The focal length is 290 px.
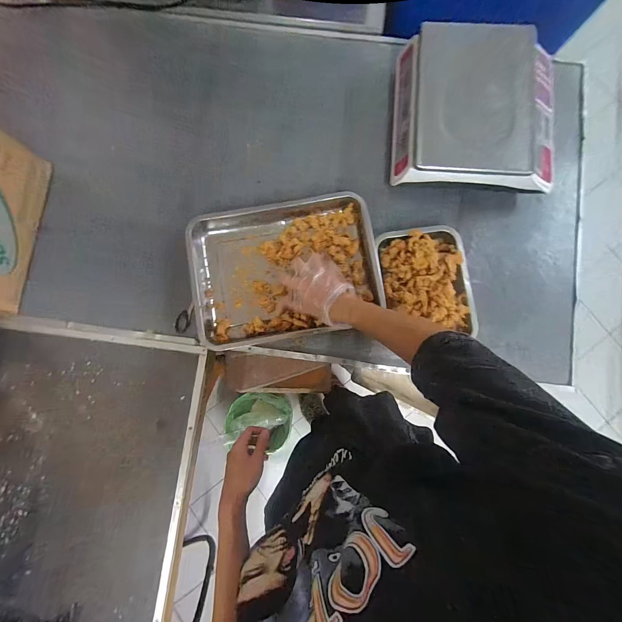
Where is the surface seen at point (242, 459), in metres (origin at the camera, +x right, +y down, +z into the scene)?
(-0.120, 0.259, 0.514)

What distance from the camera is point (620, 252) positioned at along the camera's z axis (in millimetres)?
1437

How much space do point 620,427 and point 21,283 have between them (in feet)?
7.541

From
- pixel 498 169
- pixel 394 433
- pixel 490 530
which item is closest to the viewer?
pixel 490 530

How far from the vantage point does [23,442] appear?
64.2cm

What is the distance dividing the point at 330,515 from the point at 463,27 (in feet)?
2.776

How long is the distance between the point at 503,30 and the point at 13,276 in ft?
3.680

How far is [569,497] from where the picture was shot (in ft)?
0.588

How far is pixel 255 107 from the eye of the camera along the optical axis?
2.283 ft

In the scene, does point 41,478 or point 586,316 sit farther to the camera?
point 586,316

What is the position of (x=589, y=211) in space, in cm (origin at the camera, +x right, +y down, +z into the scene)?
(150.6, -53.9, 159.4)

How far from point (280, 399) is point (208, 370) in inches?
22.08

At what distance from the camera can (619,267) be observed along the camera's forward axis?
56.21 inches

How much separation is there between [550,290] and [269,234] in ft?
2.093

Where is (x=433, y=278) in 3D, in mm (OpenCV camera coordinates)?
(254, -66, 610)

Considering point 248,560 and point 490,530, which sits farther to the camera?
point 248,560

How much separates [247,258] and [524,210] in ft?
2.107

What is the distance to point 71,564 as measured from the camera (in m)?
0.619

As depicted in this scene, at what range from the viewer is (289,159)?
0.693 m

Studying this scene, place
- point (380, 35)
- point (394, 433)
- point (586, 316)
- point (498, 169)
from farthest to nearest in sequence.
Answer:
point (586, 316) > point (380, 35) > point (498, 169) > point (394, 433)

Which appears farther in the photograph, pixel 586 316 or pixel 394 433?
pixel 586 316

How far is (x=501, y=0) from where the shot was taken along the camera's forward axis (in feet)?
2.355

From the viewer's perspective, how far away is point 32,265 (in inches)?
25.78
